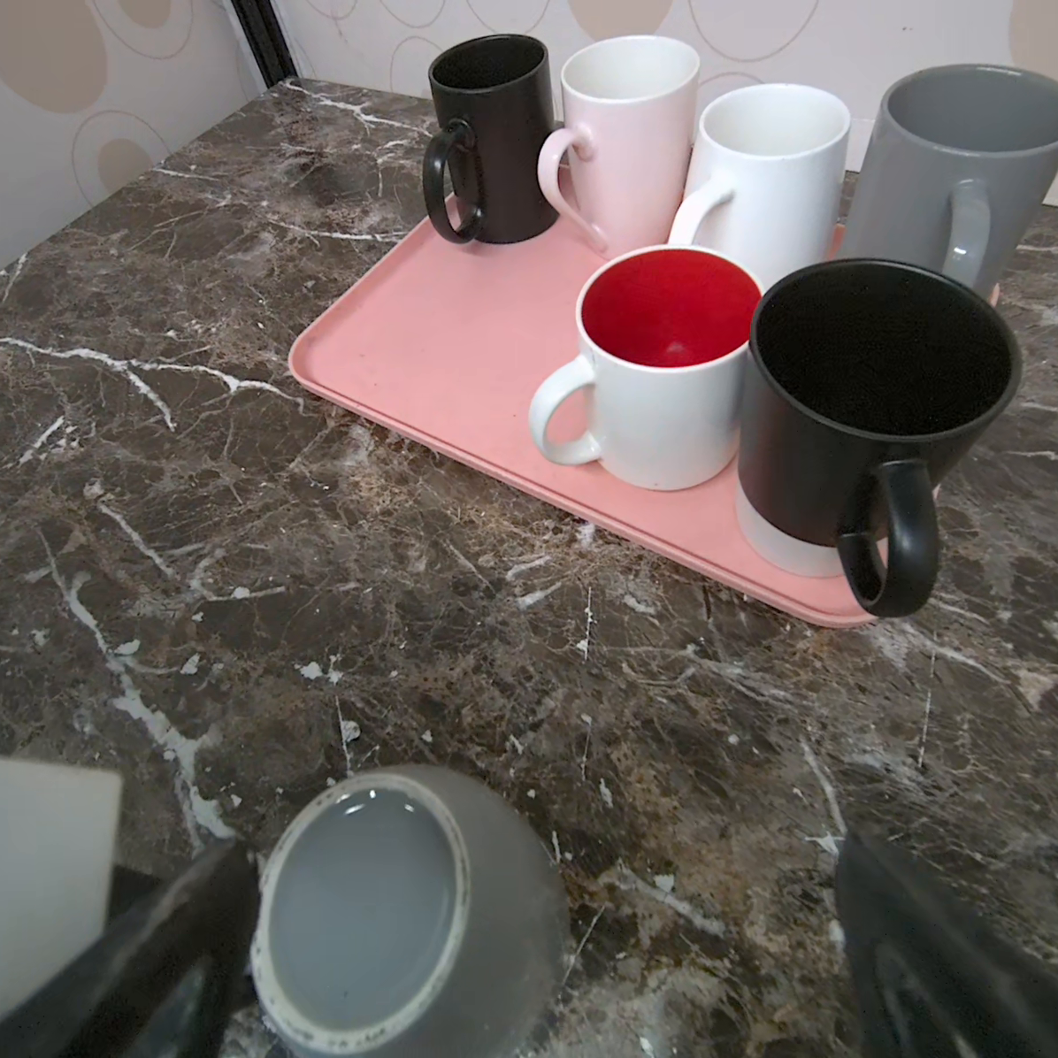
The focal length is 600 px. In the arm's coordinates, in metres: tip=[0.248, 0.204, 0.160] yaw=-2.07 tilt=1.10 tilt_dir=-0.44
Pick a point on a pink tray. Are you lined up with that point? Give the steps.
Pink tray: at (430, 367)
Spot straight below the gripper: (590, 930)
Gap right in the picture: about -0.087 m
Gap up in the picture: about 0.287 m
Picture right, in the arm's axes = (cos(yaw), sin(yaw)) = (cos(-2.07), sin(-2.07)) = (-0.479, -0.878)
Picture up, in the arm's axes = (-sin(yaw), cos(yaw)) = (0.878, -0.479)
Move = gap right * picture right + gap up * picture up = -0.087 * (-0.479, -0.878) + 0.287 * (0.878, -0.479) = (0.294, -0.061) m
Goal = tip + move = (0.248, 0.204) + (0.294, -0.061) = (0.542, 0.143) m
Length of the move = sqrt(0.294^2 + (-0.061)^2) = 0.300 m
Lined up (within 0.02 m)? 0.300 >= 0.02, so no
